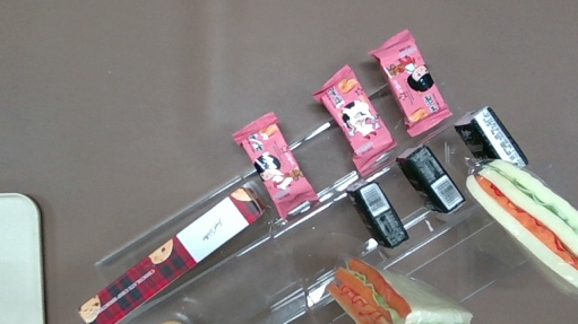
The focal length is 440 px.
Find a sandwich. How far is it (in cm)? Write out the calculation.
Position in the image: (557, 234)
Edge pixels: (531, 251), (571, 205)
Apparent size = √((571 - 531)² + (251 - 205)²) = 61 px
Physical size ≈ 5.3 cm
Distance from the camera = focal length × physical size / apparent size = 440 × 5.3 / 61 = 38.2 cm
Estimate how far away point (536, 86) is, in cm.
58.8
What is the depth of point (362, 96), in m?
0.526
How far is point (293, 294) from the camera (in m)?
0.597
